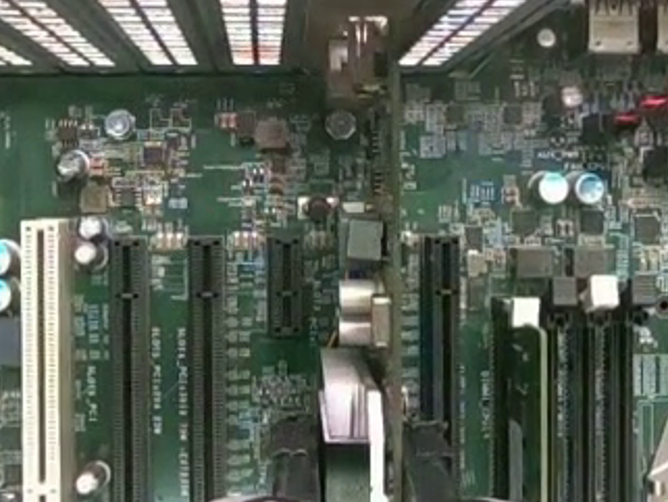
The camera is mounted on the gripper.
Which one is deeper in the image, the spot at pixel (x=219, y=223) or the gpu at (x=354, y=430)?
spot at pixel (x=219, y=223)
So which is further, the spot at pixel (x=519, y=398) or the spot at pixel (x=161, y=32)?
spot at pixel (x=519, y=398)
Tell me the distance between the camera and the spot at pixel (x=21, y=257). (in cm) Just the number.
21.0
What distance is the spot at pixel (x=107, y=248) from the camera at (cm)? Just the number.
21.1
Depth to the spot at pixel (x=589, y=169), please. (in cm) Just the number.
22.3
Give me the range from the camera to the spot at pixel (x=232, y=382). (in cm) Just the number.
21.8
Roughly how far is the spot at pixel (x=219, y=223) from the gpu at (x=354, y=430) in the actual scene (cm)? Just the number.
8.7
